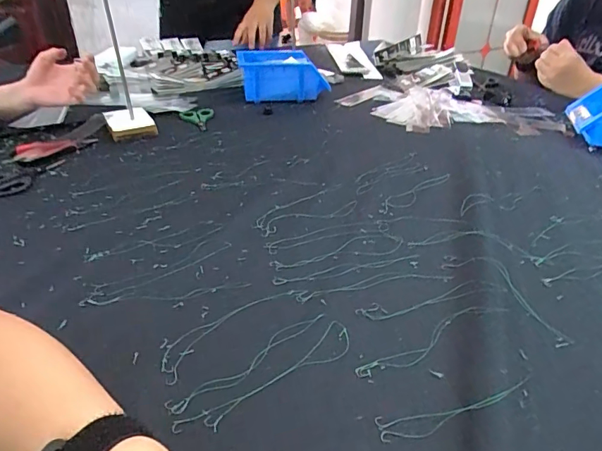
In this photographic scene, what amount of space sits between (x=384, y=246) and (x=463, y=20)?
2453 mm

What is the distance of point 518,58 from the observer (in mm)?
1028

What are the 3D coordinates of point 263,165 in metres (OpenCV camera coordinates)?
(-0.056, -0.089, 0.659)

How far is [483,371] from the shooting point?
0.33m

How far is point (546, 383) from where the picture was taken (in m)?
0.34

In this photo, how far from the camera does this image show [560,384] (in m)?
0.34

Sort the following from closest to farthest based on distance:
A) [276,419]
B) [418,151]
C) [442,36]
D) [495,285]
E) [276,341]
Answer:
[276,419], [276,341], [495,285], [418,151], [442,36]

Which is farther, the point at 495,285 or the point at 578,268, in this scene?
the point at 578,268

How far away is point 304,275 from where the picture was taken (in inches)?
17.49

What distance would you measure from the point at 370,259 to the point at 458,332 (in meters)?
0.12

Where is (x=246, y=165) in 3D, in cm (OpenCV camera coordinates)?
(-7.9, -8.8, 65.1)

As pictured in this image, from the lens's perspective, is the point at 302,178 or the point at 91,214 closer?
the point at 91,214

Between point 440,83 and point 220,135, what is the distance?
1.890ft

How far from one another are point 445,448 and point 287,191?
37.0cm

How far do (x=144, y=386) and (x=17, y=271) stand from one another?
0.684 ft

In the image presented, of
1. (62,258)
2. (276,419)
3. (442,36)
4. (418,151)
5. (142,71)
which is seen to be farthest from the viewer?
(442,36)

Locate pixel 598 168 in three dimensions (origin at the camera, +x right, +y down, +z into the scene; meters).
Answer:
(0.448, -0.087, 0.674)

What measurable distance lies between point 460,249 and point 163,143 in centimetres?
48.0

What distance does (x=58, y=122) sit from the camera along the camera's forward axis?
0.75 meters

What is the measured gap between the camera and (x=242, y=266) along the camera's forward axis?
456 millimetres

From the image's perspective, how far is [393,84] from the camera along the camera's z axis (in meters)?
1.00

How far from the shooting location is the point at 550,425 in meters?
0.31

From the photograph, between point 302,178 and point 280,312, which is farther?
point 302,178
